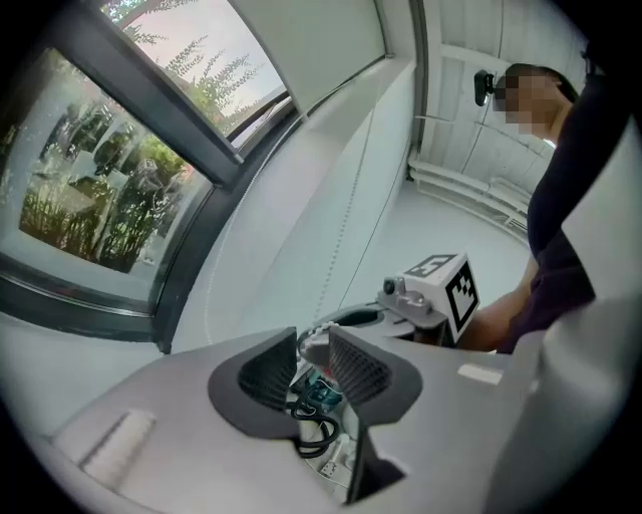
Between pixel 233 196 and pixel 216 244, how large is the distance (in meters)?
0.144

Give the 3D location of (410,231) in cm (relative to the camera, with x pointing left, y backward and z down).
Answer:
(-114.0, -164.5, -27.3)

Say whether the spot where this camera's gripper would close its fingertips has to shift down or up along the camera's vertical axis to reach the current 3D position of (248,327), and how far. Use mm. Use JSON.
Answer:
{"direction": "down", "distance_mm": 105}

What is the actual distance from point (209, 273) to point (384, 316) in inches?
16.63

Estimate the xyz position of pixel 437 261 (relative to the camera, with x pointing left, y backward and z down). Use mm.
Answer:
(-139, -146, 9)

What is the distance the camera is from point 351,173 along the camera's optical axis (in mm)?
402

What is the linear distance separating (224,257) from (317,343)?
0.342 meters

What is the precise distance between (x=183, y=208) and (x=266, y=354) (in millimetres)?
672

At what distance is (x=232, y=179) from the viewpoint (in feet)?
1.300

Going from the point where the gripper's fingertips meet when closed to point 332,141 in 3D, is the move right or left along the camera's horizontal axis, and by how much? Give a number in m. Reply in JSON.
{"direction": "right", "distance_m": 0.036}

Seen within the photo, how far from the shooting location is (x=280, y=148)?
424mm

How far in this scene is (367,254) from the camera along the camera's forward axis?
3.736 feet

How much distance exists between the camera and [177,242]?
1.383 feet

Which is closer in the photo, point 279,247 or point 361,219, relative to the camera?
point 279,247

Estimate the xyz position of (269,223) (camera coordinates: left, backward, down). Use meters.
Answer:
(0.105, -0.328, -0.069)

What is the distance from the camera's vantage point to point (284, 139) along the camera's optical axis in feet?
1.384

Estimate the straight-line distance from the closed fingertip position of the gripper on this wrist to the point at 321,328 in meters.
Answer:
0.025

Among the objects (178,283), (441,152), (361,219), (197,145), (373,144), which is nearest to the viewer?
(197,145)

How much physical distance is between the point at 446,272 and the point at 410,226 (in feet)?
6.222

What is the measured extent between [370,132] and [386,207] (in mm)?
849

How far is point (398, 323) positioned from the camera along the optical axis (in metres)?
0.121

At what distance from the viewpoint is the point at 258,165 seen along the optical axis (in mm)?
398

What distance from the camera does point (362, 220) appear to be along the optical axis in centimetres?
71.3

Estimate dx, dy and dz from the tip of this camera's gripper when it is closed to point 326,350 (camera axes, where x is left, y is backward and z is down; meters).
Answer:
(-0.001, -0.004, 0.028)

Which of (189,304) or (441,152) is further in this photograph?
(441,152)

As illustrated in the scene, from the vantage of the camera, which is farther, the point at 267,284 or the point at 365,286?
the point at 365,286

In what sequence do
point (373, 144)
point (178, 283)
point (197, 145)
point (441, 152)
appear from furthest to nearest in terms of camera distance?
point (441, 152) → point (373, 144) → point (178, 283) → point (197, 145)
